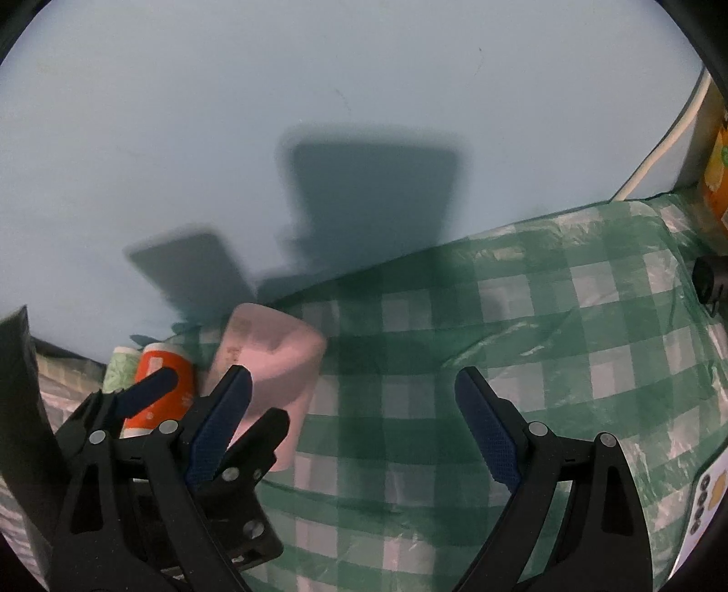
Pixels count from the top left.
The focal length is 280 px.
1. what is distance of point <435, 467> to the camera
(Unit: centimeters) Answer in a sentence.
I'd estimate 14.4 cm.
2. Need the closer of the green checked tablecloth at pixel <523, 345> and point <361, 379> to the camera. Tell me briefly.
The green checked tablecloth at pixel <523, 345>, it seems.
3. What's the range from the camera to point <398, 498>, in centimeters? Tell me briefly.
Somewhere near 14.4 cm.
4. Could you estimate how far point <258, 469> is from the camera, in centimeters? Tell me briefly.
Close to 9.3 cm.
5. How far is point <136, 324> from me, looking through this camera, in centimeters? Answer in a sentence.
Its depth is about 27.4 cm.
6. Tell which is farther away: point <520, 237> or point <471, 370>. Tell me briefly.
point <520, 237>
